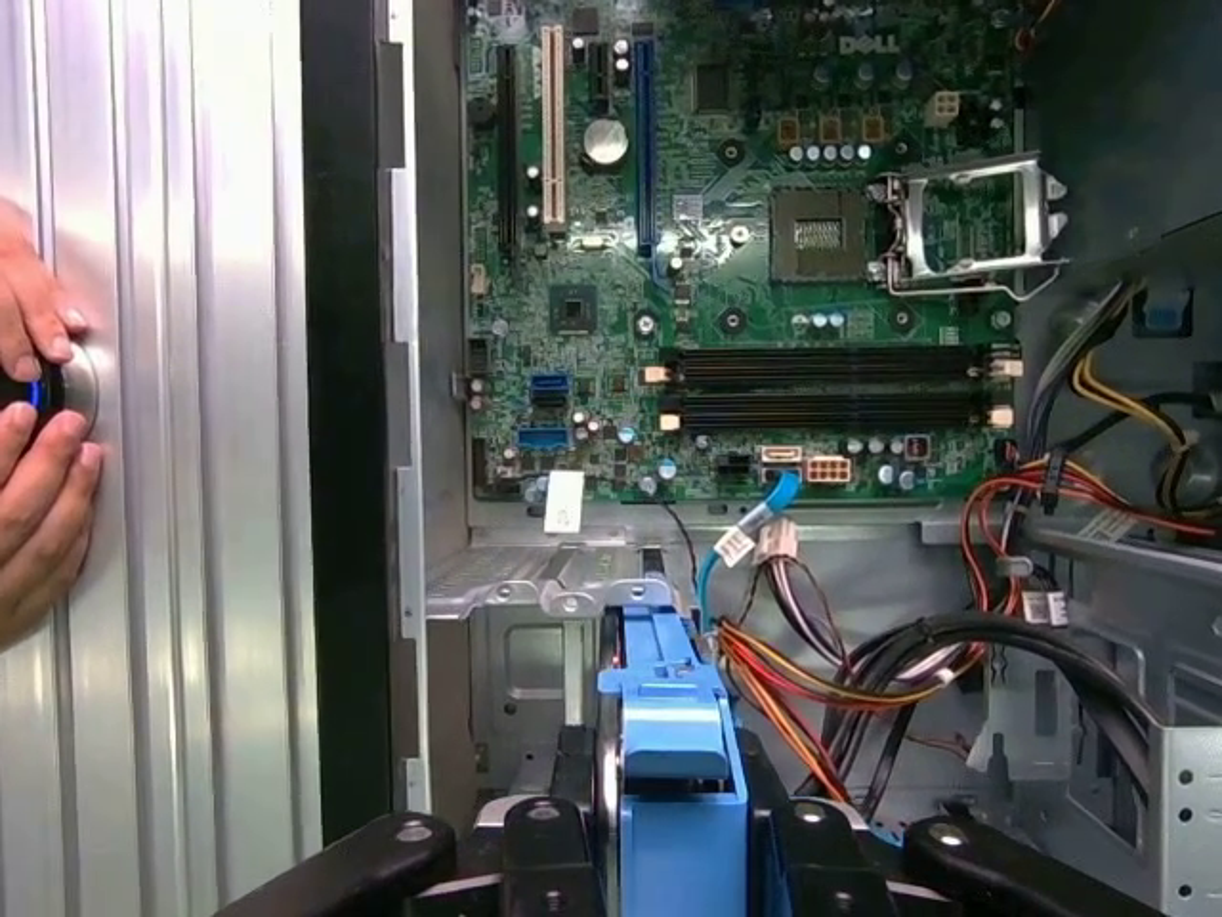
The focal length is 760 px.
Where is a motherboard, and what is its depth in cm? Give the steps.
Position in the image: (697, 325)
Edges: (468, 252), (1009, 252)
Apparent span = 1009 − 468 = 541 px
Physical span ≈ 24.0 cm
Depth = focal length × physical span / apparent span = 760 × 24.0 / 541 = 33.7 cm
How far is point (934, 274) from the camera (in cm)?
32.3
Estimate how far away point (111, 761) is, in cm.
37.4
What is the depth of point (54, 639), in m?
0.374
